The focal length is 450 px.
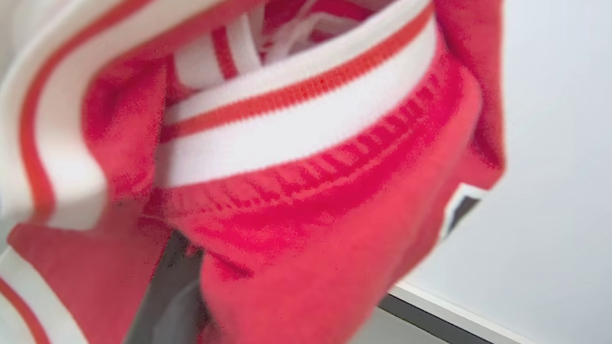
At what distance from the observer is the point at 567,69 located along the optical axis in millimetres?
519

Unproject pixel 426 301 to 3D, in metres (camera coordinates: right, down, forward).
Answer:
(0.180, 0.199, 0.723)

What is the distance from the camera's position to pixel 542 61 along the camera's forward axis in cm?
52.6

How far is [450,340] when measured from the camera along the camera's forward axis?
2.400ft

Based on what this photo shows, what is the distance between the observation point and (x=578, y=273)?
601 millimetres

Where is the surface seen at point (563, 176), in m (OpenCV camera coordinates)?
(0.291, 0.006, 0.564)

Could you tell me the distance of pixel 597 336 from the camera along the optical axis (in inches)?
24.48

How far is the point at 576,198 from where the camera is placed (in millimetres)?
567

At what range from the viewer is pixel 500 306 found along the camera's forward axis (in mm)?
674

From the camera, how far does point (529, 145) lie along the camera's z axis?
56.9cm

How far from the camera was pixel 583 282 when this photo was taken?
1.976ft

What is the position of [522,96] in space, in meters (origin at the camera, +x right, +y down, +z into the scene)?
(0.241, -0.087, 0.551)
